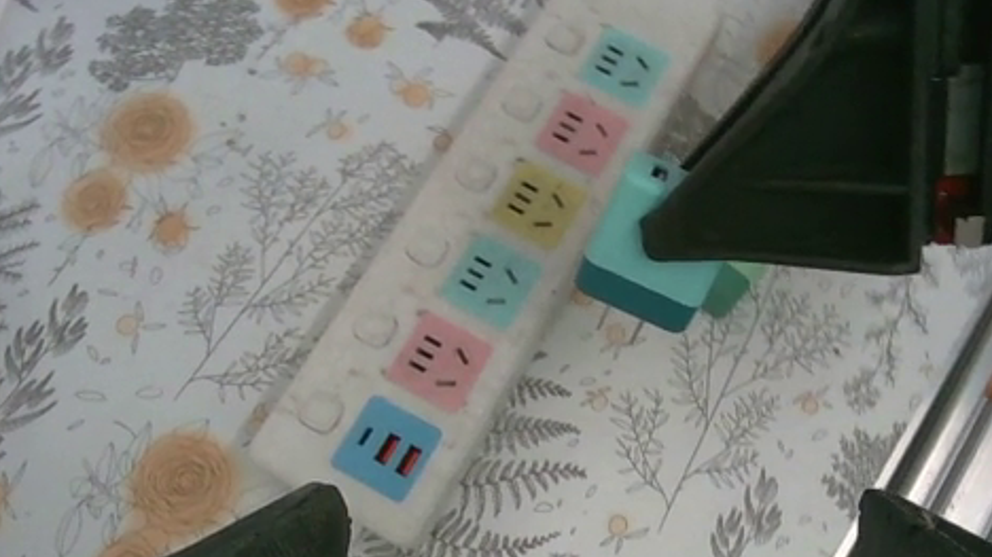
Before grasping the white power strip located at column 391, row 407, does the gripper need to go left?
Yes
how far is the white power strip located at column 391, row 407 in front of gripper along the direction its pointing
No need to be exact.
Around 13 cm to go.
